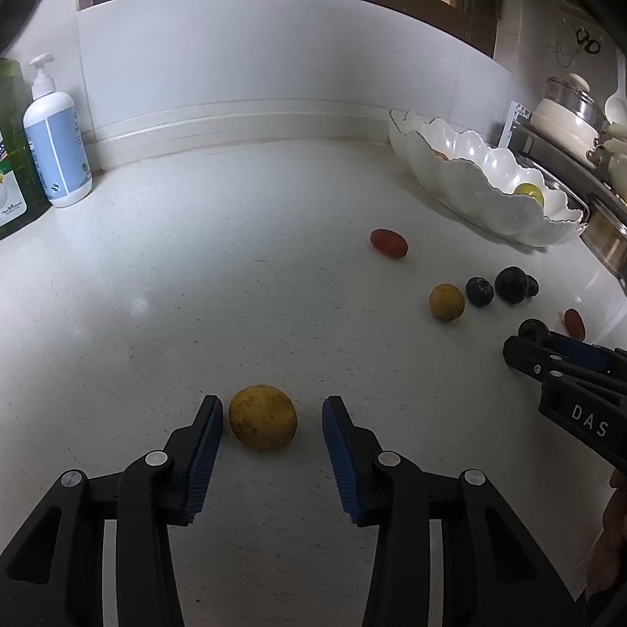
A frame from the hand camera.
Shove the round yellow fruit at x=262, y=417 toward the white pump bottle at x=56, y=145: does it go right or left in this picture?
left
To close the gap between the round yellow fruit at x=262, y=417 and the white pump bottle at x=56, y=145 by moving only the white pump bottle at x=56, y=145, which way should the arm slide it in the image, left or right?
right
